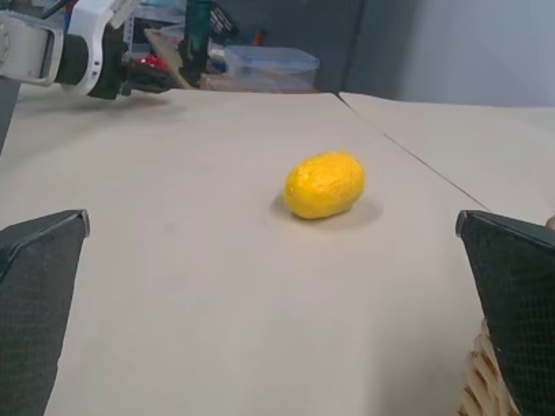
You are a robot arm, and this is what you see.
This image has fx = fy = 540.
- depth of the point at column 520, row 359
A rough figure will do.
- 3 inches
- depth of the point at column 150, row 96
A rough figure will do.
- 24 inches
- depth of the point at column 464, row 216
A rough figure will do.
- 4 inches
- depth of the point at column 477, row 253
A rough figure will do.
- 4 inches
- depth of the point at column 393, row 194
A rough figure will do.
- 18 inches
